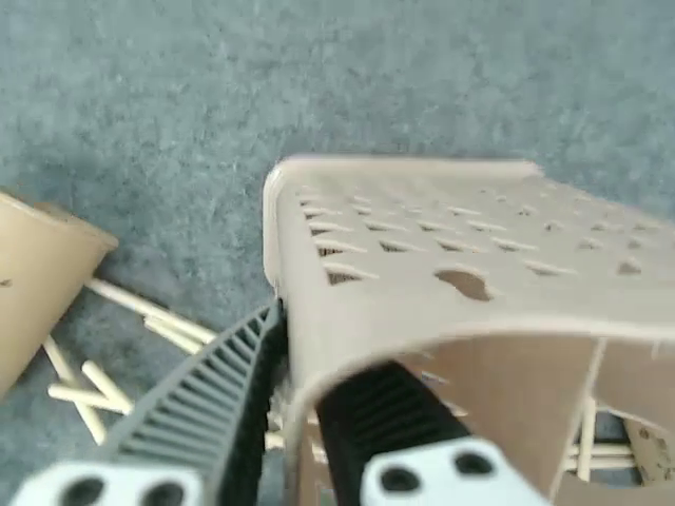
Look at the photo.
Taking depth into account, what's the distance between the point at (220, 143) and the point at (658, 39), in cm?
About 26.9 centimeters apart.
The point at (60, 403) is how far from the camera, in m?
It's 0.225 meters away.
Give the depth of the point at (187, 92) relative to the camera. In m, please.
Roughly 0.264 meters.
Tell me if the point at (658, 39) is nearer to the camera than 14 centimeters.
no
